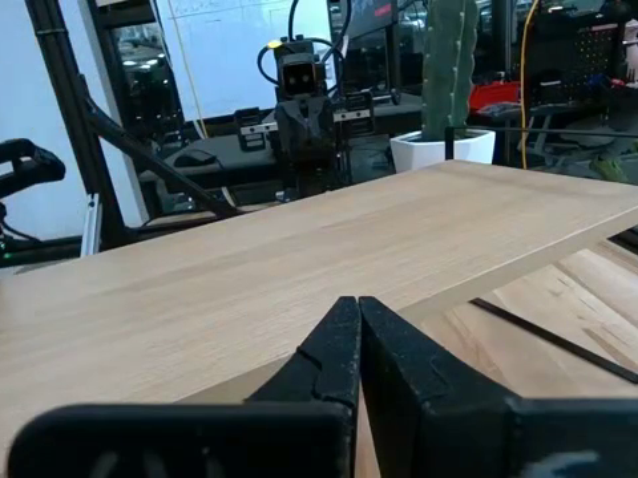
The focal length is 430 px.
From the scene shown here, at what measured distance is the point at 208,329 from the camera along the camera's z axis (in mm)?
189

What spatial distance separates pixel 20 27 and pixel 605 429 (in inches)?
123.54

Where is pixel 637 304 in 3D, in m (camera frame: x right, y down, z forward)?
(0.307, 0.063, 0.410)

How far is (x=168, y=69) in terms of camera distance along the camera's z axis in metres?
3.316

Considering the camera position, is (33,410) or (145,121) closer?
(33,410)

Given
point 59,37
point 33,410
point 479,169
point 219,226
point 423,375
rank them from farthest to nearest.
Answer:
1. point 59,37
2. point 479,169
3. point 219,226
4. point 33,410
5. point 423,375

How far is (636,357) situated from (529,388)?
0.319 ft

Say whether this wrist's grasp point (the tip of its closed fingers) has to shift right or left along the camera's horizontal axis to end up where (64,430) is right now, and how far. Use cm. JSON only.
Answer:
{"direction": "left", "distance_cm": 3.2}

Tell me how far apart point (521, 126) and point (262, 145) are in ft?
7.233

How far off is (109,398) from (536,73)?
2563mm

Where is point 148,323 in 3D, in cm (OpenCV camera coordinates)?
(-8.1, 4.0, 20.3)

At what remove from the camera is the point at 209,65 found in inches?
127.43

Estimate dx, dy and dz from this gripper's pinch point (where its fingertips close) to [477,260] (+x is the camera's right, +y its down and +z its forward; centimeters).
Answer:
(6.9, -0.8, 10.7)

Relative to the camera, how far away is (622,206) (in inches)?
10.15

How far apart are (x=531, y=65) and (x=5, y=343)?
2.551 metres

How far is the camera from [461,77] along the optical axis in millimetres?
568

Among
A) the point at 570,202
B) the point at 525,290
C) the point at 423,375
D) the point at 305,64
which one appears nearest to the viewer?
the point at 423,375

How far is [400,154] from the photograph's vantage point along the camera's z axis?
61.8 cm

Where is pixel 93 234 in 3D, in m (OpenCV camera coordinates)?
(-0.375, -0.008, 0.713)

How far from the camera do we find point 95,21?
3306 mm

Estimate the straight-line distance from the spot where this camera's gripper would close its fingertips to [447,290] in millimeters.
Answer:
99

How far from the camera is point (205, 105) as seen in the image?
10.918 ft

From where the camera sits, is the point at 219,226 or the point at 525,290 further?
the point at 525,290

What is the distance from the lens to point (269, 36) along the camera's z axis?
315.5 centimetres

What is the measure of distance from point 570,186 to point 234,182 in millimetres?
896

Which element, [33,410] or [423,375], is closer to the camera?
[423,375]

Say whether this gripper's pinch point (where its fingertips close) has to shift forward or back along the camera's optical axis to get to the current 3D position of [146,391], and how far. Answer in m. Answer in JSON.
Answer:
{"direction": "forward", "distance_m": 0.045}
